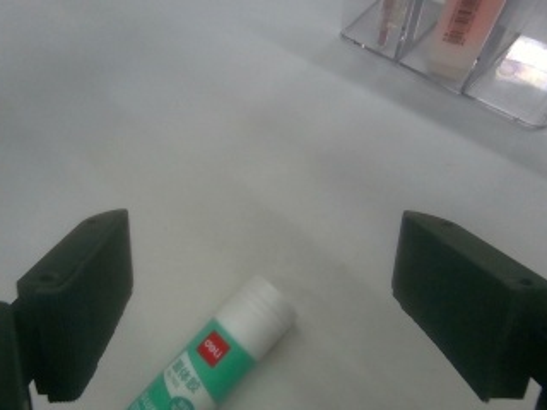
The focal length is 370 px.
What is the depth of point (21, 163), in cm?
23.7
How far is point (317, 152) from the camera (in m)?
0.203
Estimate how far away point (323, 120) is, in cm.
21.2
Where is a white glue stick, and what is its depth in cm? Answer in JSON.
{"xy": [250, 323], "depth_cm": 14.3}
